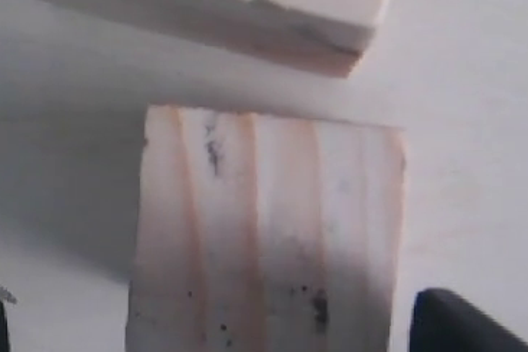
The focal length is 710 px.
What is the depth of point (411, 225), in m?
0.178
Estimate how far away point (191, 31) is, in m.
0.164
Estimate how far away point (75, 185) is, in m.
0.191
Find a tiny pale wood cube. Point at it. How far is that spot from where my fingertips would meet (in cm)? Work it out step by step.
Where the fingertips would meet: pixel (210, 347), depth ≈ 12.0 cm
Tiny pale wood cube: pixel (271, 215), depth ≈ 13.3 cm
Ahead = object depth − fingertip depth = 13.3 − 12.0 = 1.3 cm
Right of the fingertips ≈ 1.2 cm
Down from the fingertips ≈ -2.1 cm
Distance = √(ahead² + right² + down²) = √(1.3² + 1.2² + (-2.1)²) = 2.7 cm
